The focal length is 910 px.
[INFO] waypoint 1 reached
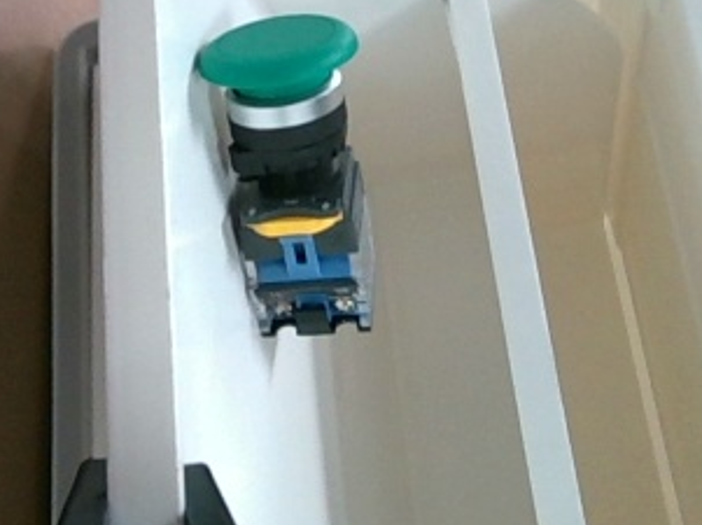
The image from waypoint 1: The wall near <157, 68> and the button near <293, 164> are 0.07 meters apart.
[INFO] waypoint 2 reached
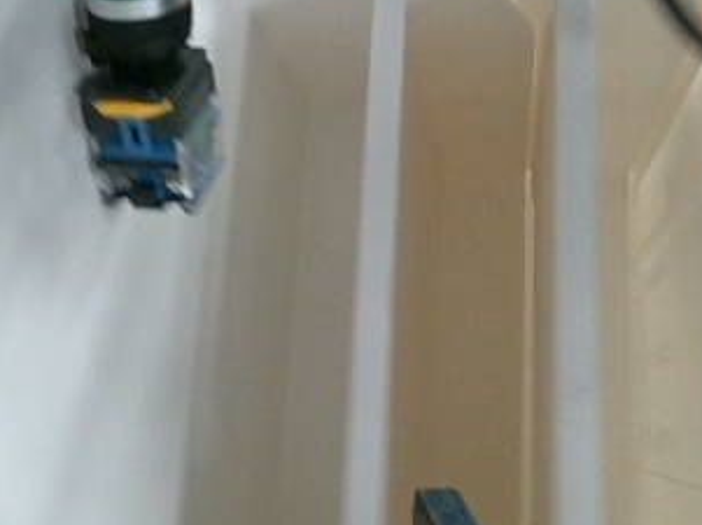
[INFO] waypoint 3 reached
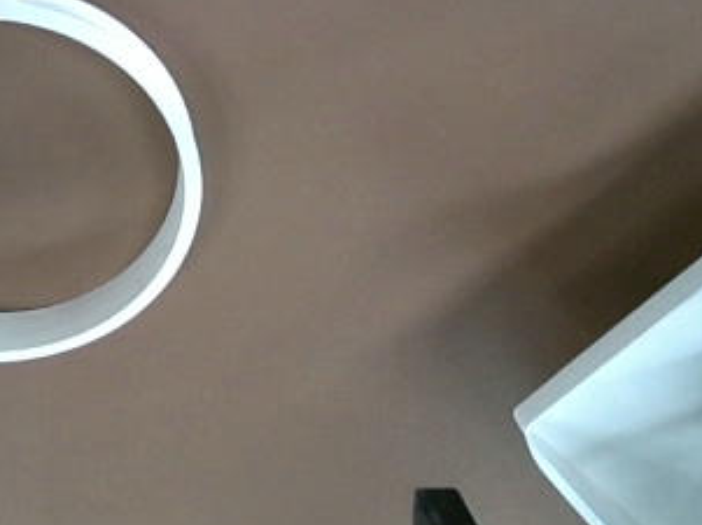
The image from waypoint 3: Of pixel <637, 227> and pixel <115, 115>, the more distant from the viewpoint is pixel <637, 227>.
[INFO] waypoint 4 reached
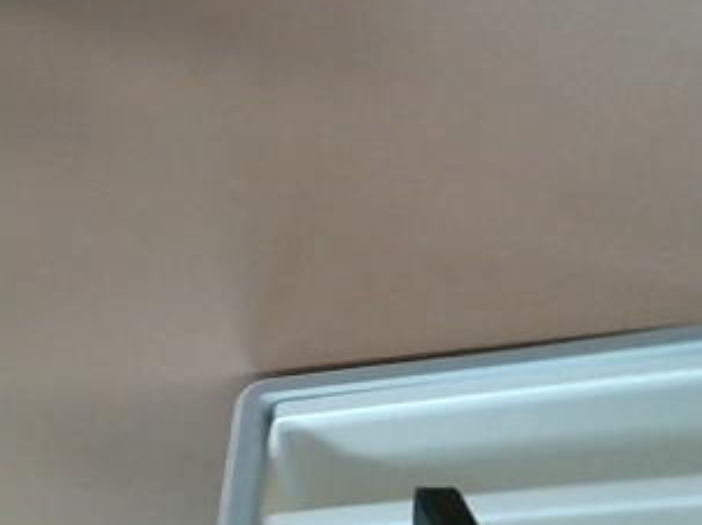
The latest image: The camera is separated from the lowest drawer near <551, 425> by 0.46 meters.
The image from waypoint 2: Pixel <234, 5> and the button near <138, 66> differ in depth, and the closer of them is the button near <138, 66>.
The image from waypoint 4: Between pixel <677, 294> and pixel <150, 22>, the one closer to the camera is pixel <150, 22>.
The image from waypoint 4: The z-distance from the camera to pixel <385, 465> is 0.48 meters.
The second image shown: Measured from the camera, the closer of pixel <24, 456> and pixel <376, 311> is pixel <24, 456>.
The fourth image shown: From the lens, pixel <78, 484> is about 0.56 meters away.
